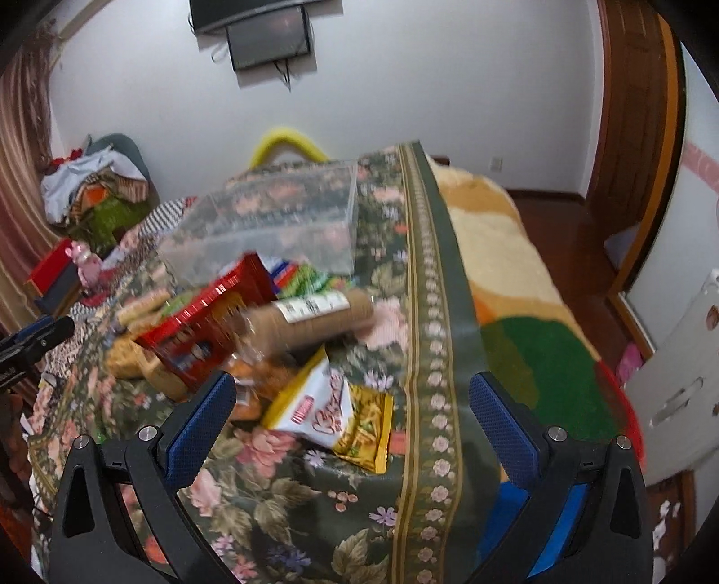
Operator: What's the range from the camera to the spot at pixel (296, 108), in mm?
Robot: The spot at pixel (296, 108) appears at a camera distance of 1173 mm.
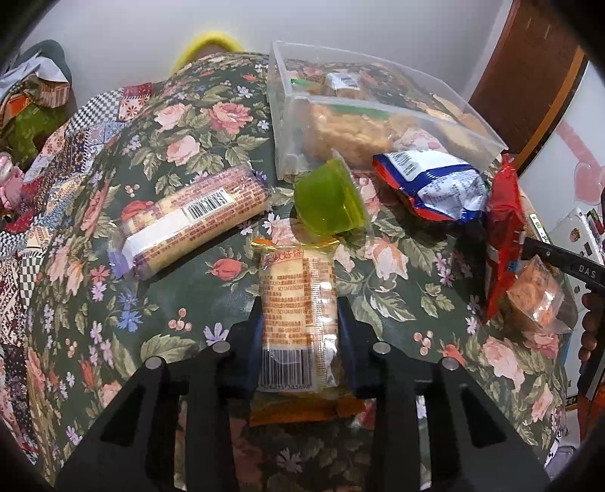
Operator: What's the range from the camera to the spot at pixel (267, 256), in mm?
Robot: The spot at pixel (267, 256) appears at a camera distance of 117 mm.
